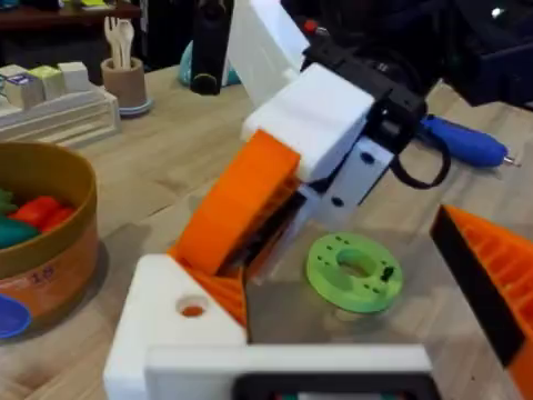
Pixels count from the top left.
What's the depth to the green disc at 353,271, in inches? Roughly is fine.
It's 16 inches away.
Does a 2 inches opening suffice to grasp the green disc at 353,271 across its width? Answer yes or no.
No.
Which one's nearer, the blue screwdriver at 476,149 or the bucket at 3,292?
Looks like the bucket.
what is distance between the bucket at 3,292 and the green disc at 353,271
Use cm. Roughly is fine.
My estimate is 30 centimetres.
